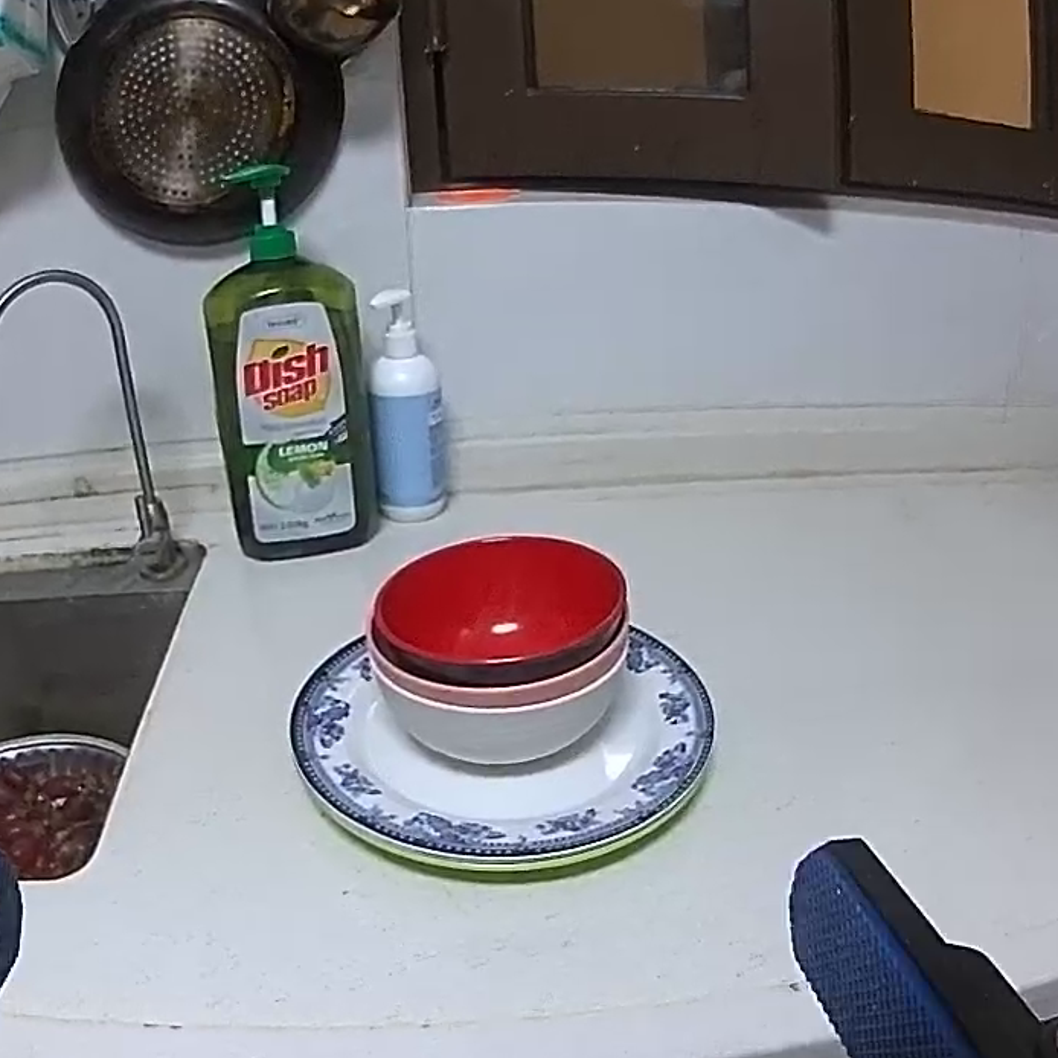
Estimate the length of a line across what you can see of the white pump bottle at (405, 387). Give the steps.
Actual span ≈ 18.0 cm
Opposite edges: (398, 291), (416, 520)
Span in pixels = √((416 − 398)² + (520 − 291)²) = 230 px
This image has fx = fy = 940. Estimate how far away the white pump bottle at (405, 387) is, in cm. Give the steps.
Depth = focal length × actual span / span in pixels = 940 × 18.0 / 230 = 73.6 cm
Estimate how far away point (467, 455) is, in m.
0.780
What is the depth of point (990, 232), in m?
0.690
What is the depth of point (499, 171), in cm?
72.9
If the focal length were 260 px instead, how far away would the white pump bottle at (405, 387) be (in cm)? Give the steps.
Depth = focal length × actual span / span in pixels = 260 × 18.0 / 230 = 20.3 cm
